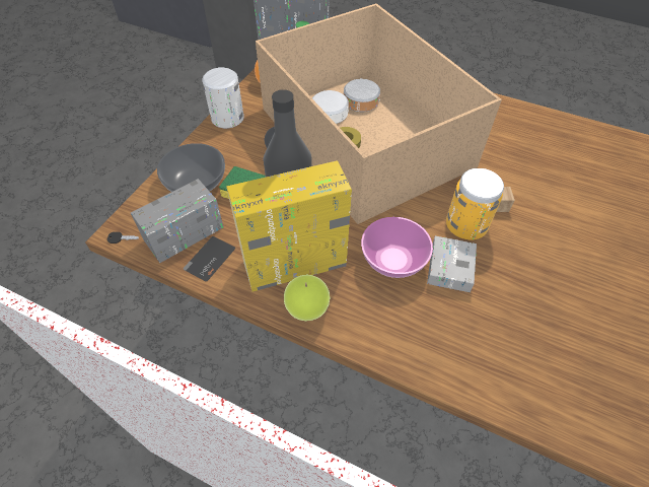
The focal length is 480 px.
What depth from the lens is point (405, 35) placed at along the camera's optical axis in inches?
40.39

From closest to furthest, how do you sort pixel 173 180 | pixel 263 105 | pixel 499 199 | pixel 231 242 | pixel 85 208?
1. pixel 499 199
2. pixel 231 242
3. pixel 173 180
4. pixel 263 105
5. pixel 85 208

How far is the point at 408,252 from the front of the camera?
0.871 metres

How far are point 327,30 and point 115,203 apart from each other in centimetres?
140.2

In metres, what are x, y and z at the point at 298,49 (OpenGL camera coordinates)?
(-0.056, 0.422, -1.047)

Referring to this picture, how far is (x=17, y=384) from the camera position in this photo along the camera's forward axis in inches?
63.01

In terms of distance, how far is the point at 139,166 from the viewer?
2.211 metres

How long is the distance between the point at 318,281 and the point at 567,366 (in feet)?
1.339

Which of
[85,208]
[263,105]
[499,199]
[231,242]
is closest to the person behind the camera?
[499,199]

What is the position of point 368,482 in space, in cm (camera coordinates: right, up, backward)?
(4.8, -26.2, -52.9)

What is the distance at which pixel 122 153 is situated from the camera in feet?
7.425

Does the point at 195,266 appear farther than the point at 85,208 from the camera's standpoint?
No

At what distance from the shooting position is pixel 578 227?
2.995 feet

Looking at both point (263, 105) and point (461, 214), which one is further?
point (263, 105)

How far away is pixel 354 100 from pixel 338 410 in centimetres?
97.9

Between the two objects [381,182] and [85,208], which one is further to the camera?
[85,208]

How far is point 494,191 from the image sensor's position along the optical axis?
0.810 meters

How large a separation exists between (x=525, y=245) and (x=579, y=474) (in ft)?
3.176

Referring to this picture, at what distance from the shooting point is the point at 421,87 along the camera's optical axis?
1.052 metres

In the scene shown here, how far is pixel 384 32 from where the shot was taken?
3.560ft

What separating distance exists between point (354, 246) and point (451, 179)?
0.873 ft

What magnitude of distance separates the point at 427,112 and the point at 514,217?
31.3cm

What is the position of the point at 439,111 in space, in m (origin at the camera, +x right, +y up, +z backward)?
(0.247, 0.283, -1.031)
